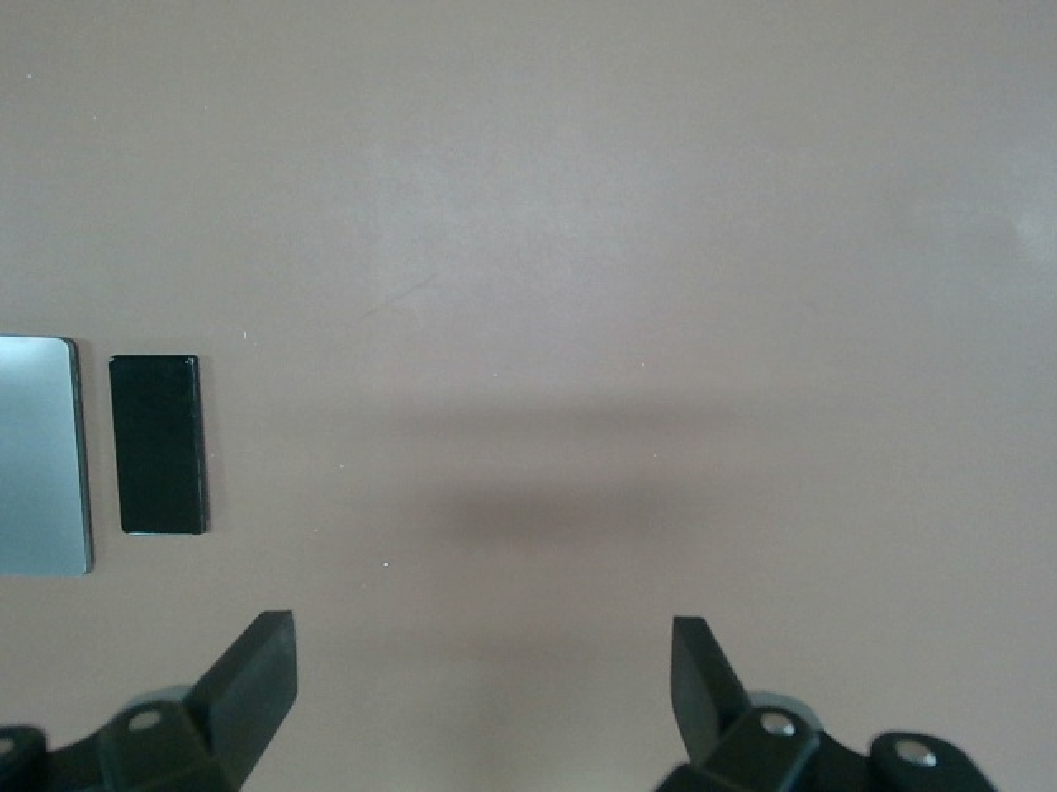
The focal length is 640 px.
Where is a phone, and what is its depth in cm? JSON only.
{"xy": [156, 395], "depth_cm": 54.2}
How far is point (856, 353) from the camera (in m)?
0.551
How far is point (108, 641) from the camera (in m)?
0.581
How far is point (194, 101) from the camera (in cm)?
51.7
